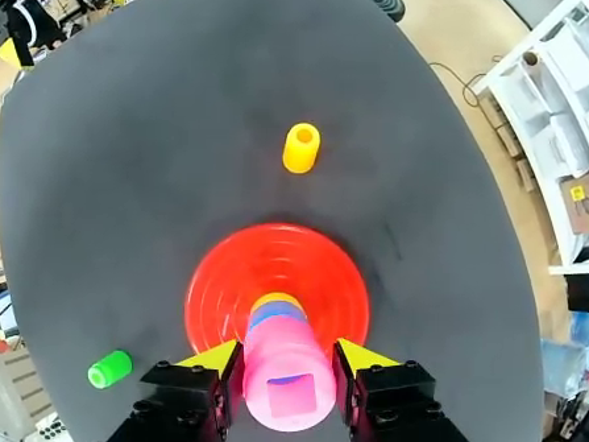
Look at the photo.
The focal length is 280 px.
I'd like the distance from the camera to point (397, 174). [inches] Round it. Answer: 11 inches
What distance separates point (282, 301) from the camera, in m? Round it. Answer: 0.19 meters
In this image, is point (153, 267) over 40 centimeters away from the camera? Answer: nope
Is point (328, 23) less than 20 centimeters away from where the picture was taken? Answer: nope
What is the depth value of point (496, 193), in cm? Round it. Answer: 28 centimeters
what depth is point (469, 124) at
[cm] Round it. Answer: 112 centimeters
